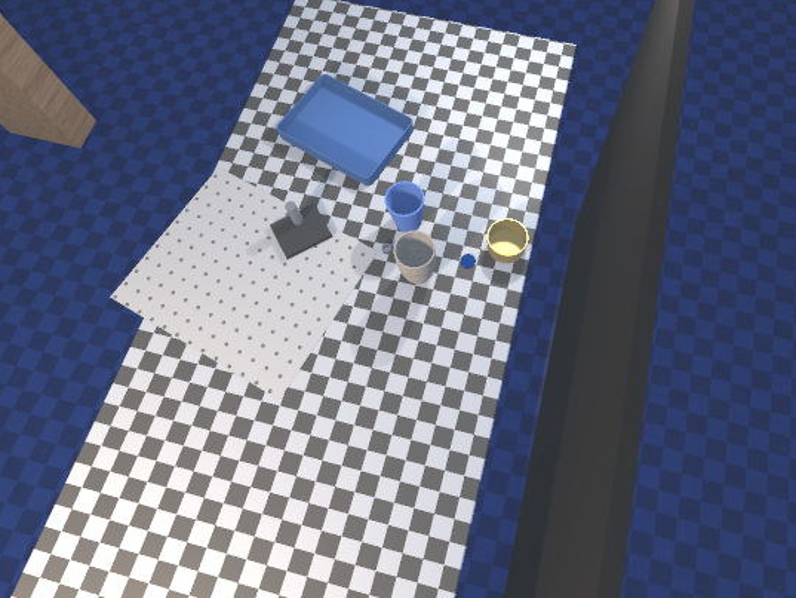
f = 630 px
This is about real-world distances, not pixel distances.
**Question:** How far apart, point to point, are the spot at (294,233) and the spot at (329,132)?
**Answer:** 215 millimeters

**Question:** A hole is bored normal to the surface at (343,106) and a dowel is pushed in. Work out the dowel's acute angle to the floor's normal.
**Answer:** 0 deg

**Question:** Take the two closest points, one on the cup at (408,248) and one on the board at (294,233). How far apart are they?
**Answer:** 137 millimeters

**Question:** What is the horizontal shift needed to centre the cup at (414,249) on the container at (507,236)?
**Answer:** 156 millimeters

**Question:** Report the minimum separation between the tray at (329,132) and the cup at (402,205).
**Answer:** 72 millimeters

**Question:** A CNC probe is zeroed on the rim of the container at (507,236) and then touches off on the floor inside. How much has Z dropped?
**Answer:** 33 millimeters

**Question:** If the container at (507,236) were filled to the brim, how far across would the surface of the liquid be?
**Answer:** 64 millimeters

